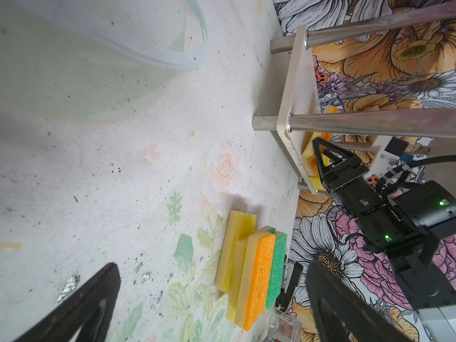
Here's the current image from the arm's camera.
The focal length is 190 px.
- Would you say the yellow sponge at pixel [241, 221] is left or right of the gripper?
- right
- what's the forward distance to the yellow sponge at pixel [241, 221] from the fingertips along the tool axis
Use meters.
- 0.174 meters
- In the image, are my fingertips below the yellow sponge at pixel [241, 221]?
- yes
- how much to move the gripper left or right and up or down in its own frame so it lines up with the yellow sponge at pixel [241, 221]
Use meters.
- 0.041 meters right and 0.125 meters down
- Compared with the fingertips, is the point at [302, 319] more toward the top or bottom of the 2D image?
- bottom
